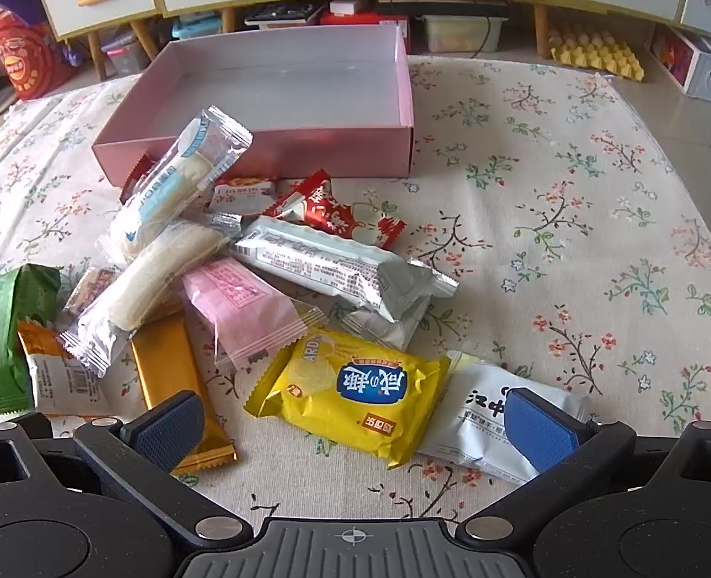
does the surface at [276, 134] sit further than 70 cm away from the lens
no
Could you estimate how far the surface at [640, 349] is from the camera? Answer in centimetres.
about 24 cm
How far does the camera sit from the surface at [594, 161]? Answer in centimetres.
about 34 cm
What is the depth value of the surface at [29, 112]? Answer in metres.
about 0.47 m
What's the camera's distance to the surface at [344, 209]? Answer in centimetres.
about 28 cm
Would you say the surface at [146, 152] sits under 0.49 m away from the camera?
yes
